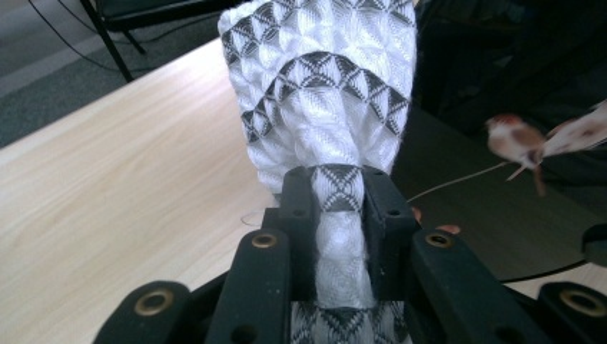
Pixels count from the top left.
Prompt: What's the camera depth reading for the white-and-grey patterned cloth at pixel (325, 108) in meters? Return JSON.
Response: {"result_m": 0.092}

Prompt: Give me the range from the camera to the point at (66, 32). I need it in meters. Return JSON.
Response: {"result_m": 1.287}

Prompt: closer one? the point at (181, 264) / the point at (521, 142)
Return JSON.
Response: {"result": "point at (521, 142)"}

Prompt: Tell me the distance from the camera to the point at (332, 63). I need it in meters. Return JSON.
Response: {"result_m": 0.097}

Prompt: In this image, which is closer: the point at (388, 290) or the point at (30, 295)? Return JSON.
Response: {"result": "point at (388, 290)"}

